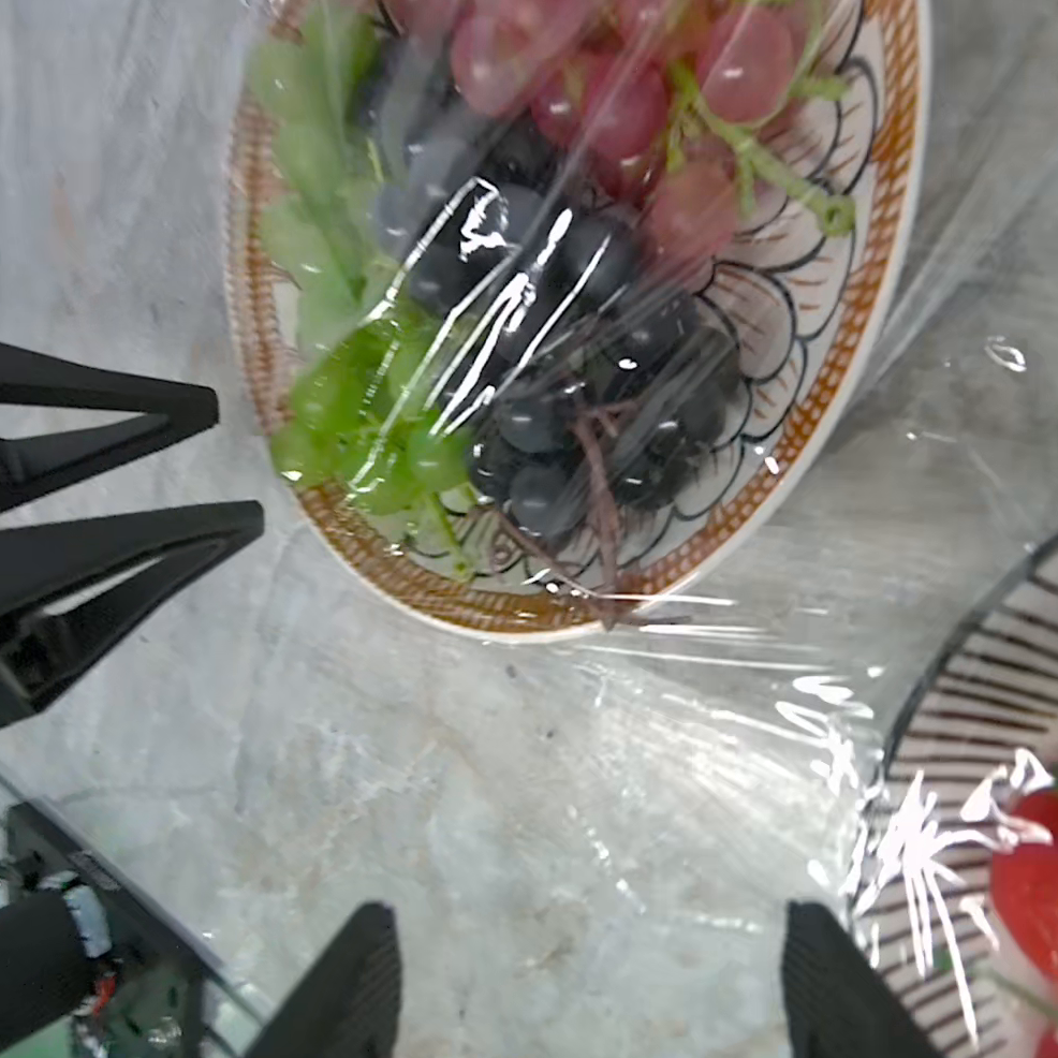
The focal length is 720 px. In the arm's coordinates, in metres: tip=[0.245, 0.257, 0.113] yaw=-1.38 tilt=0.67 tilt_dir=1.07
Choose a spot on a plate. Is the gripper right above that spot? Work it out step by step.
Plate: pixel (795, 291)
Spot straight below the gripper: (820, 726)
Offset right in the image ≈ -0.003 m
Offset up in the image ≈ 0.097 m
Image right, in the arm's axes = (cos(yaw), sin(yaw)) = (cos(-1.38), sin(-1.38)) = (0.190, -0.982)
Image up, in the arm's axes = (-sin(yaw), cos(yaw)) = (0.982, 0.190)
Move = offset right × image right + offset up × image up = -0.003 × (0.190, -0.982) + 0.097 × (0.982, 0.190) = (0.095, 0.021) m
Target = tip + move = (0.245, 0.257) + (0.095, 0.021) = (0.340, 0.278) m
Length of the move = √(0.095² + 0.021²) = 0.097 m
Lined up (within 0.02 m)? 0.097 ≥ 0.02, so no
